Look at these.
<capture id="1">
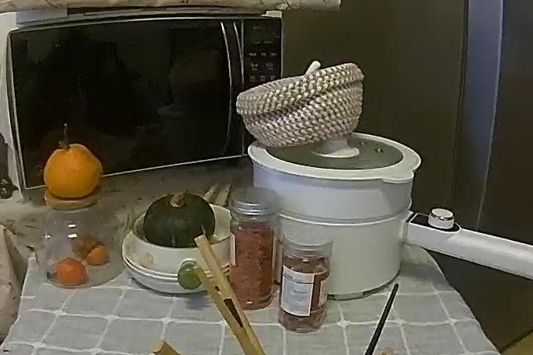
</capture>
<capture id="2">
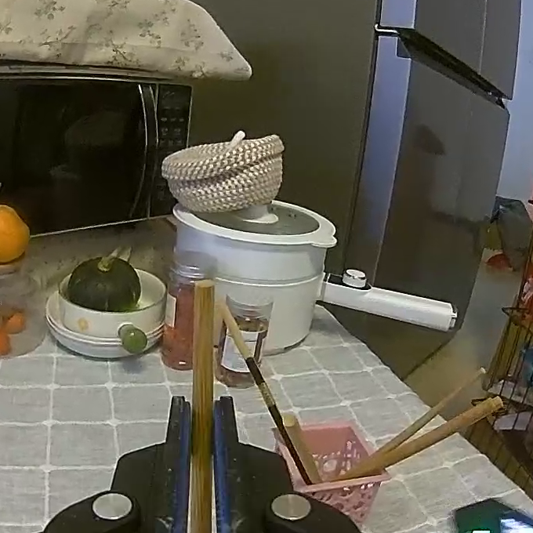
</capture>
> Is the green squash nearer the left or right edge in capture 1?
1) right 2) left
2)
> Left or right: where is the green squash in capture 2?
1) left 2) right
1)
